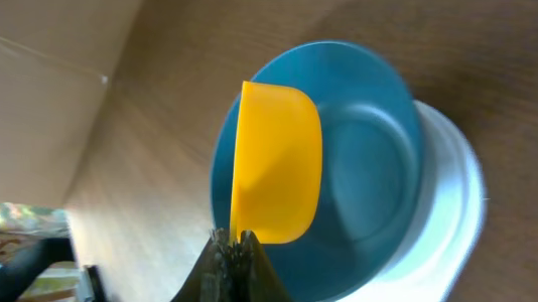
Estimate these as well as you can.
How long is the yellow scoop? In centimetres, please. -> 5.5 centimeters
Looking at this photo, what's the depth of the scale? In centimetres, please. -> 20.8 centimeters
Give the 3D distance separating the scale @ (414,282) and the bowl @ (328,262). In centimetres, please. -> 5.5 centimeters
